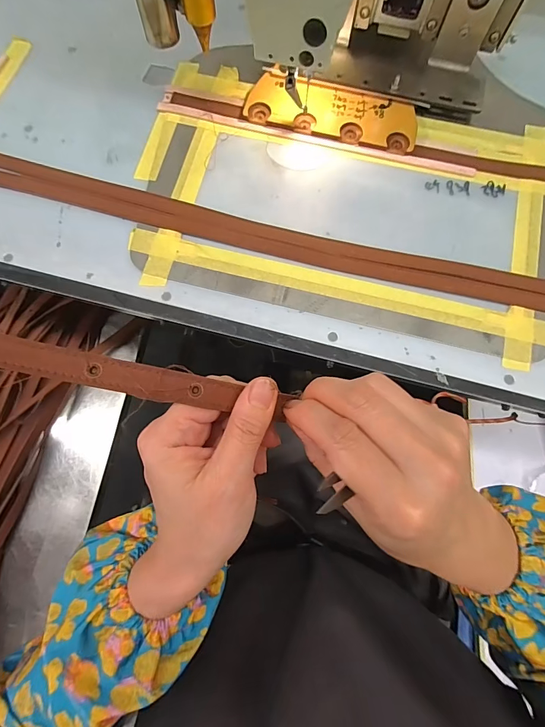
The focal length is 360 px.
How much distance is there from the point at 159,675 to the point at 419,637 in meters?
0.181

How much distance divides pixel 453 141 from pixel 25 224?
0.451 m

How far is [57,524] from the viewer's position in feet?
1.731

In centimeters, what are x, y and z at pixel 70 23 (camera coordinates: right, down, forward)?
(-23.7, -39.8, 42.5)

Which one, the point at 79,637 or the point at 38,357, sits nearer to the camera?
the point at 38,357

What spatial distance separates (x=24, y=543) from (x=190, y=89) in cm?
63.4

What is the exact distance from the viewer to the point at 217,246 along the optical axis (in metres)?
0.349

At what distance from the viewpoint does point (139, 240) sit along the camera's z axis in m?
0.351

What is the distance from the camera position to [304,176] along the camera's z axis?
37.5 cm

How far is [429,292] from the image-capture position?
1.125 ft

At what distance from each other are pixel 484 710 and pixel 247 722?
5.56 inches

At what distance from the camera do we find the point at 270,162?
379mm

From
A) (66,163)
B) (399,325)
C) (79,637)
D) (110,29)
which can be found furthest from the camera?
(110,29)

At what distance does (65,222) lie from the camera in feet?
1.173

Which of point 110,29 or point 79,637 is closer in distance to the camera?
point 79,637

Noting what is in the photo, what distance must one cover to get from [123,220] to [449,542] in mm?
372

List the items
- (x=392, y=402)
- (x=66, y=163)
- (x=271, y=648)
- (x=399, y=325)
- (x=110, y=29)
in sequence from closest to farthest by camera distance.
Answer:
(x=392, y=402) < (x=271, y=648) < (x=399, y=325) < (x=66, y=163) < (x=110, y=29)

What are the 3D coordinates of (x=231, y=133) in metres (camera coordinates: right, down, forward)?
(-0.044, -0.242, 0.382)

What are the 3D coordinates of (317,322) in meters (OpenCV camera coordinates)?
(0.042, -0.038, 0.332)

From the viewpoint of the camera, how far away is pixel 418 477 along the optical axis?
0.500ft

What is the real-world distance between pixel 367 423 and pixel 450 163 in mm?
352

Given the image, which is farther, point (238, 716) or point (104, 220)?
point (104, 220)

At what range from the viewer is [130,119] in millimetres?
394
